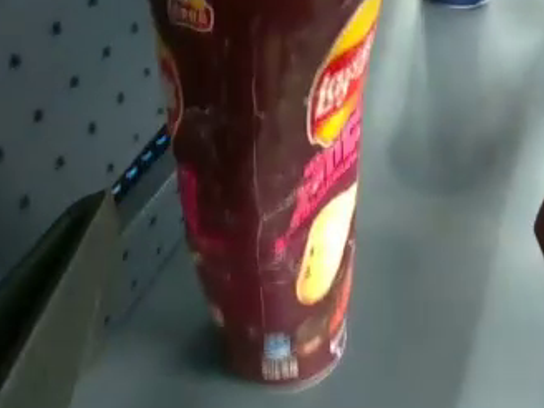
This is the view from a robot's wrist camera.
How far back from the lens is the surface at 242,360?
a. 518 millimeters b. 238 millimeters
b
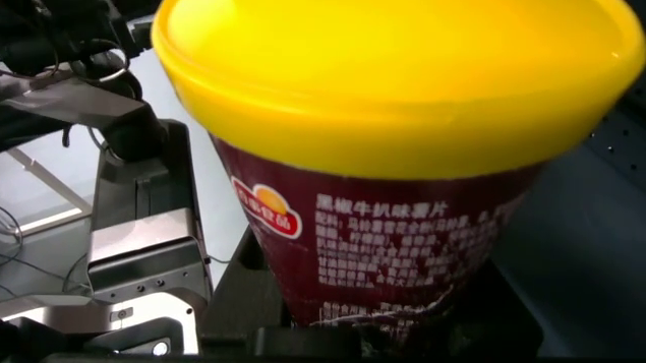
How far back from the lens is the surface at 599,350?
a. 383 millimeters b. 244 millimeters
b
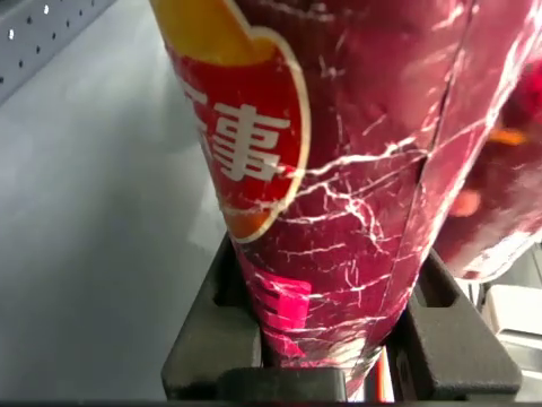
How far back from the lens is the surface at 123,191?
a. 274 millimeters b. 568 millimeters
a
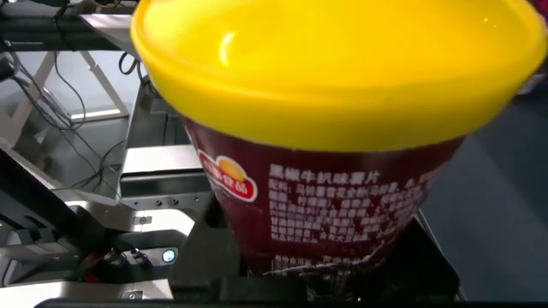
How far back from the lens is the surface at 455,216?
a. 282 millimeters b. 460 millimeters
a
